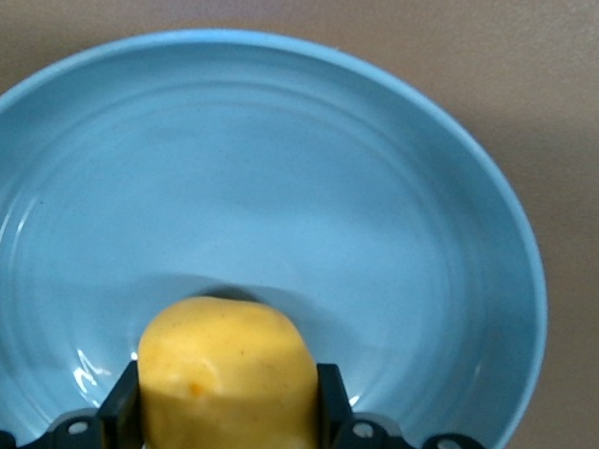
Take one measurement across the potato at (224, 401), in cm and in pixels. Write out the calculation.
Physical size ≈ 5.1 cm
Edges: (142, 405), (317, 397)
Size in pixels = √((317 − 142)² + (405 − 397)²) = 175 px
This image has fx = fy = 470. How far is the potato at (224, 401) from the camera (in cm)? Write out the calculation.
Distance = focal length × physical size ÷ size in pixels = 470 × 5.1 ÷ 175 = 13.7 cm
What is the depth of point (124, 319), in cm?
16.2
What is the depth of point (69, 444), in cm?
10.8
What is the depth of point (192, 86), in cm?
12.9
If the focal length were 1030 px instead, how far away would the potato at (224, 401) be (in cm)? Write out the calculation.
Distance = focal length × physical size ÷ size in pixels = 1030 × 5.1 ÷ 175 = 30.0 cm
